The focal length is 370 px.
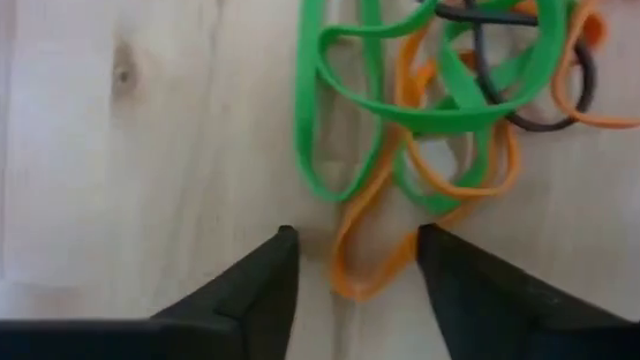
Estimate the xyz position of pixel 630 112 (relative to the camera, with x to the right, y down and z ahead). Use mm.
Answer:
(85, -19, 99)

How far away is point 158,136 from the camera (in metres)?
0.11

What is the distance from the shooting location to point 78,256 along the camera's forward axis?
115 millimetres

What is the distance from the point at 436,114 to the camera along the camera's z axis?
8.7cm

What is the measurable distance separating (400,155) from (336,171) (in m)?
0.02

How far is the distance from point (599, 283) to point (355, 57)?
0.09m

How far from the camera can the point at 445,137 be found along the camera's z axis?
0.10 m

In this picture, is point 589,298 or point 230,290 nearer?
point 230,290

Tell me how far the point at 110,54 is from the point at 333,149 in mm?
71

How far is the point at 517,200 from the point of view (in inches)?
4.06

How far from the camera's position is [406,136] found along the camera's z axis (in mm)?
98

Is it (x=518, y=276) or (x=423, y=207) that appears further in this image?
(x=423, y=207)

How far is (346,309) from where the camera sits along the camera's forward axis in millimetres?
109

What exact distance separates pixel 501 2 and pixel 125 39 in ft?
0.34

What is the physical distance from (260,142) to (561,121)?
8.4 cm

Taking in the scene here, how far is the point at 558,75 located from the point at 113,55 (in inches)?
4.82

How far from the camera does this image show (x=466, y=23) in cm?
9.5

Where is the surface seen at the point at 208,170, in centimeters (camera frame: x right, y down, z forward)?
(-3.3, -0.3, 11.0)

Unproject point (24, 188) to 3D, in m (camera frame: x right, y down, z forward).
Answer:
(-0.090, 0.003, 0.114)

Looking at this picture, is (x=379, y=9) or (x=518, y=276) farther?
(x=379, y=9)

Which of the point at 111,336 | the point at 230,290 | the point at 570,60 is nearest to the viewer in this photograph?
the point at 111,336

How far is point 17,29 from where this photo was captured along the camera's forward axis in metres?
0.11

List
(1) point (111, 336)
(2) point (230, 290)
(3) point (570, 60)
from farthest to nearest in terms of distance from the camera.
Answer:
(3) point (570, 60)
(2) point (230, 290)
(1) point (111, 336)
